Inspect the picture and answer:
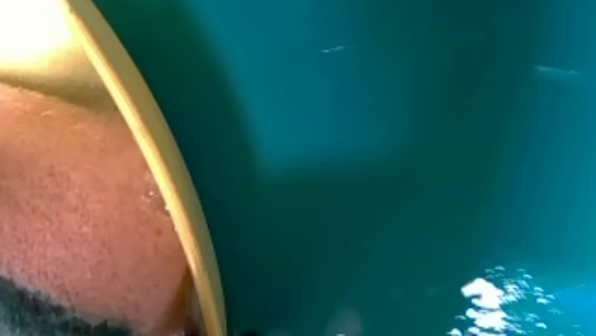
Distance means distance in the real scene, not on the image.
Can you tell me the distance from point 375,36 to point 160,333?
0.054 metres

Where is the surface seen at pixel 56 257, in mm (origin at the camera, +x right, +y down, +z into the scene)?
(-35, 13, 84)

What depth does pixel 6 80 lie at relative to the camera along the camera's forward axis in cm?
9.1

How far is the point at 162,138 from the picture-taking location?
0.088 meters

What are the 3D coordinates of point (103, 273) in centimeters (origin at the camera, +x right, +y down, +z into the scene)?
(-2.8, 1.5, 8.5)

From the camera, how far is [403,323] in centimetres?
9.9

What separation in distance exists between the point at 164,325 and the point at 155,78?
0.037m

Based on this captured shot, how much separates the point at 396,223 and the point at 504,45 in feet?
0.097

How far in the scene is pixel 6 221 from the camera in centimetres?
8.4

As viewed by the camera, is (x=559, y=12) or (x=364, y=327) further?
(x=364, y=327)

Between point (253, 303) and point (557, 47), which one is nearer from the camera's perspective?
point (557, 47)

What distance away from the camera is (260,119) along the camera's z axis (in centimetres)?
9.0

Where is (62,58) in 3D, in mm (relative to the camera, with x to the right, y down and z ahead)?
(-36, -17, 87)

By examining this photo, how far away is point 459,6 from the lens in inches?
3.14

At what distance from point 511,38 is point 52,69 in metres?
0.065

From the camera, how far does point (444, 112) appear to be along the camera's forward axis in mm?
85

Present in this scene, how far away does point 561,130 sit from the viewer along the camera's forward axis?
0.084 m

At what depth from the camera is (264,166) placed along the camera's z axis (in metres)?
0.092
